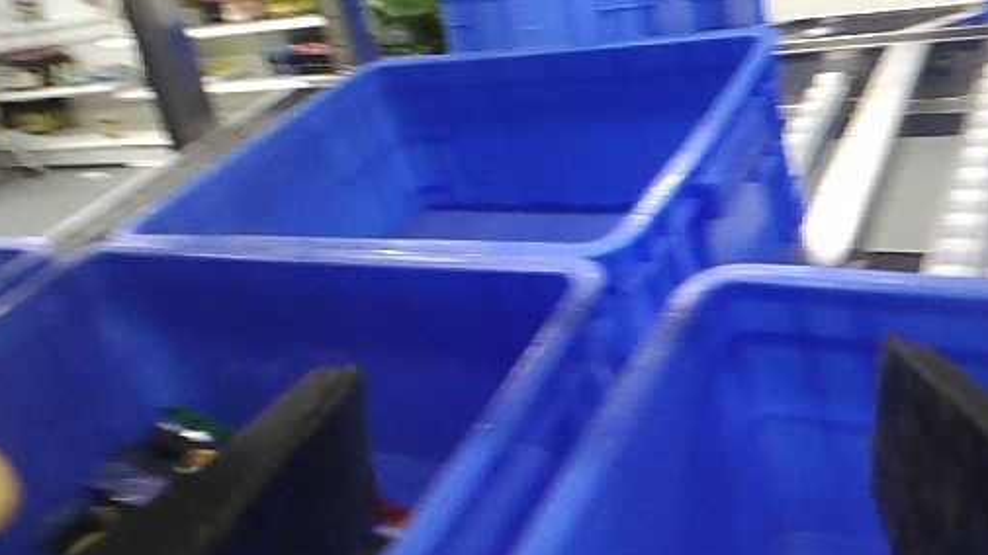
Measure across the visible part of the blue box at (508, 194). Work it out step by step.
Actual span ≈ 48.9 cm
Opposite edges: (129, 226), (788, 172)
Apparent span = √((788 − 129)² + (226 − 172)²) = 661 px
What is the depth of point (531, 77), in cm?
81.6
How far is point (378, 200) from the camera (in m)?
0.917
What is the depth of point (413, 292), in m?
0.545
